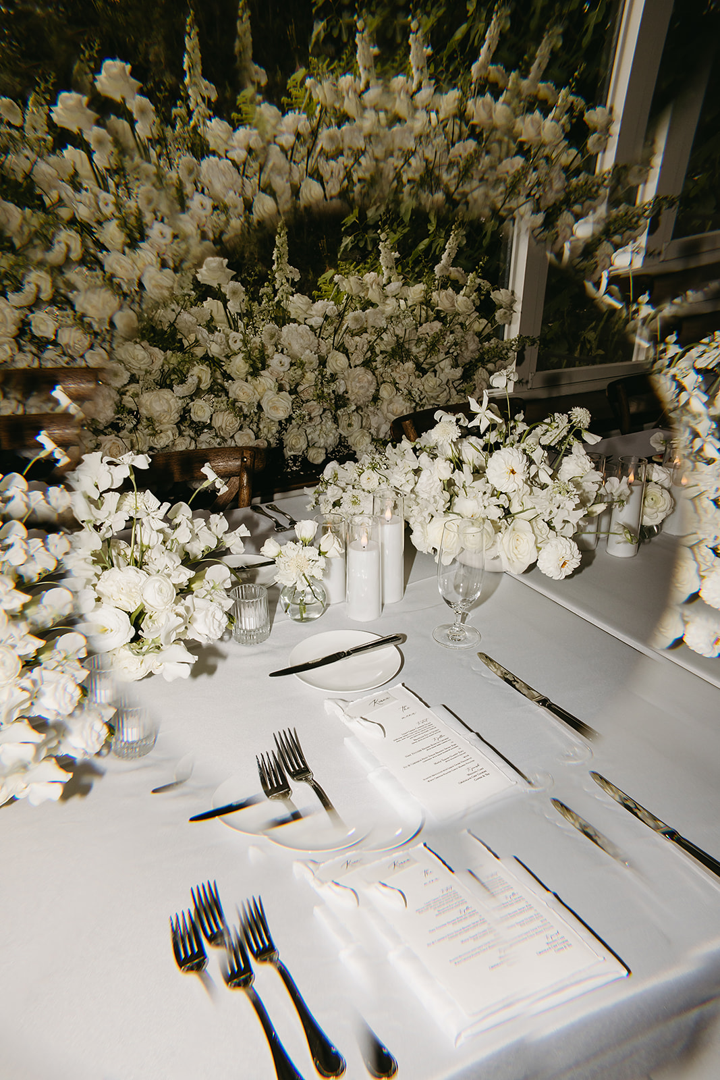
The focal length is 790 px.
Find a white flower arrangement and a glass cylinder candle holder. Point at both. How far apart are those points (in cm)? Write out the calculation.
White flower arrangement: pixel (484, 485), depth ≈ 113.0 cm
Glass cylinder candle holder: pixel (391, 543), depth ≈ 111.0 cm
Offset across the image ≈ 15.7 cm
Depth offset = 113.0 − 111.0 = 2.0 cm
Total distance = √(offset across the image² + depth offset²) = √(15.7² + 2.0²) = 15.8 cm
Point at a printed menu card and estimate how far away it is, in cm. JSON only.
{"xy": [471, 935], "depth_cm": 65.0}
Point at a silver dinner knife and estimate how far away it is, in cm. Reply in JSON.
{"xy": [340, 655], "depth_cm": 99.2}
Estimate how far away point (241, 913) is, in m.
0.680
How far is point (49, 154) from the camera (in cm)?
138.5
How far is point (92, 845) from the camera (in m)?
0.746
